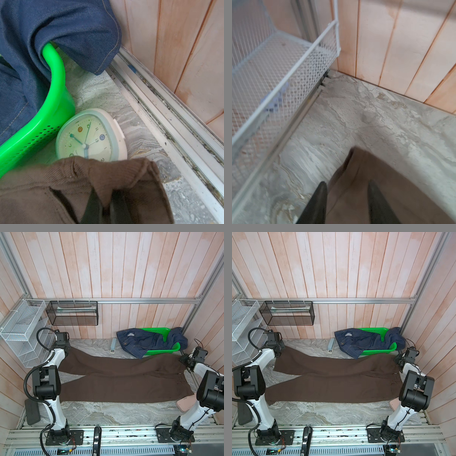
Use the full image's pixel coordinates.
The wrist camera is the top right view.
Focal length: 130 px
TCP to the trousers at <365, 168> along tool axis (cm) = 10.2
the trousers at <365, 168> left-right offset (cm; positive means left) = -3.5
